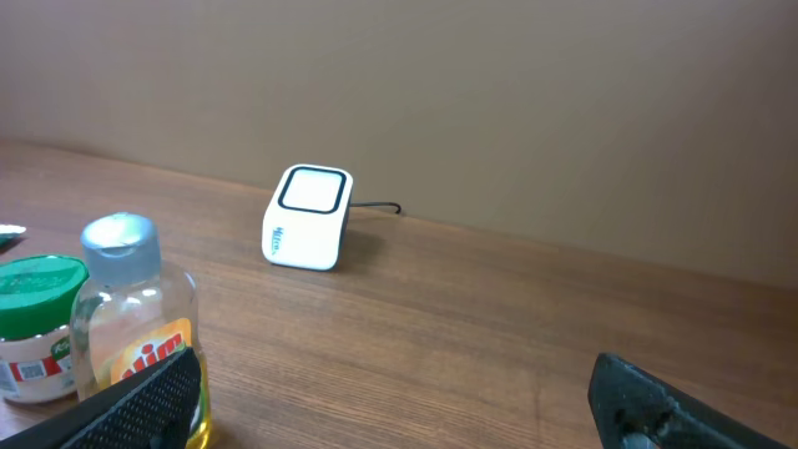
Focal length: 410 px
Suppose you drive the end effector forward by 0.2 metres. Would you still come up short of the yellow bottle near x=134, y=307?
No
Which way should I jog the tool to line it up with the yellow bottle near x=134, y=307, left or right?
left
